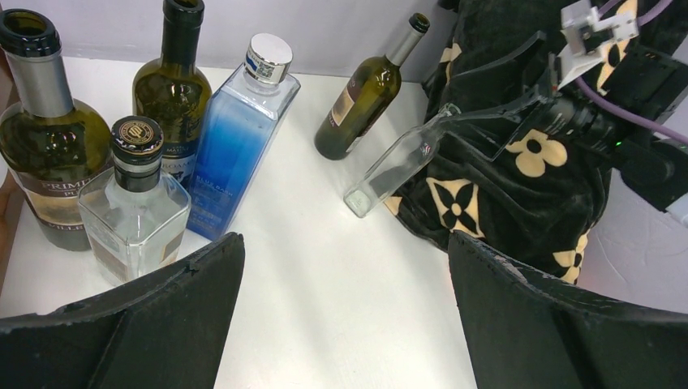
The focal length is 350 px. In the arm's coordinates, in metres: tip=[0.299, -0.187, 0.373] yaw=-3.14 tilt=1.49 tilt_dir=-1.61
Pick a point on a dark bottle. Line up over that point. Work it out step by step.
Dark bottle: at (170, 84)
Spot straight below the gripper: (211, 364)
Offset right in the picture ~ -0.113 m
Offset up in the picture ~ 0.204 m
Picture right, in the arm's axes = (cos(yaw), sin(yaw)) = (cos(-3.14), sin(-3.14)) = (-1.000, -0.002)
Picture up, in the arm's axes = (-sin(yaw), cos(yaw)) = (0.002, -1.000)
Move = offset right * picture right + offset up * picture up = -0.113 * (-1.000, -0.002) + 0.204 * (0.002, -1.000) = (0.113, -0.204) m
New position = tip + move = (0.299, -0.187) + (0.113, -0.204) = (0.412, -0.391) m
Distance to move = sqrt(0.113**2 + (-0.204)**2) = 0.233 m
Lined up before moving (within 0.02 m)? 0.233 >= 0.02, so no
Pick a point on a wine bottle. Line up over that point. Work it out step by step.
Wine bottle: at (373, 85)
Spot straight below the gripper: (211, 364)
Offset right in the picture ~ 0.128 m
Offset up in the picture ~ 0.363 m
Picture right, in the arm's axes = (cos(yaw), sin(yaw)) = (cos(-3.14), sin(-3.14)) = (-1.000, -0.002)
Picture up, in the arm's axes = (-sin(yaw), cos(yaw)) = (0.002, -1.000)
Move = offset right * picture right + offset up * picture up = 0.128 * (-1.000, -0.002) + 0.363 * (0.002, -1.000) = (-0.127, -0.363) m
New position = tip + move = (0.299, -0.187) + (-0.127, -0.363) = (0.172, -0.550) m
Distance to move = sqrt((-0.127)**2 + (-0.363)**2) = 0.385 m
Lined up before moving (within 0.02 m)? 0.385 >= 0.02, so no
